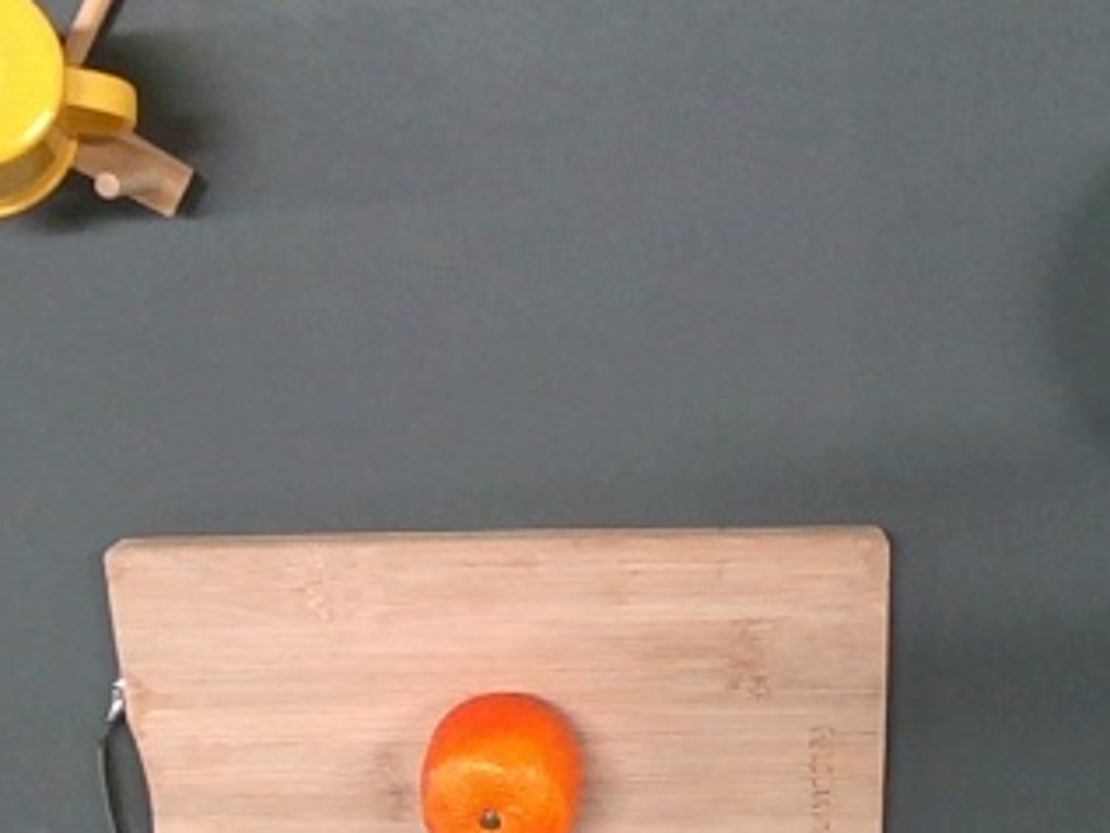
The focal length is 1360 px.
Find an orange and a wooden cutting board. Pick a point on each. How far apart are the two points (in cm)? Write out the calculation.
Orange: pixel (502, 764), depth ≈ 53.6 cm
Wooden cutting board: pixel (712, 659), depth ≈ 57.3 cm
Offset across the image ≈ 9.4 cm
Depth offset = 57.3 - 53.6 = 3.7 cm
Distance = √(offset across the image² + depth offset²) = √(9.4² + 3.7²) = 10.1 cm
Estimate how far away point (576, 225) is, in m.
0.539
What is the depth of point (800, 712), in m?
0.578
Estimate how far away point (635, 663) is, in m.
0.576
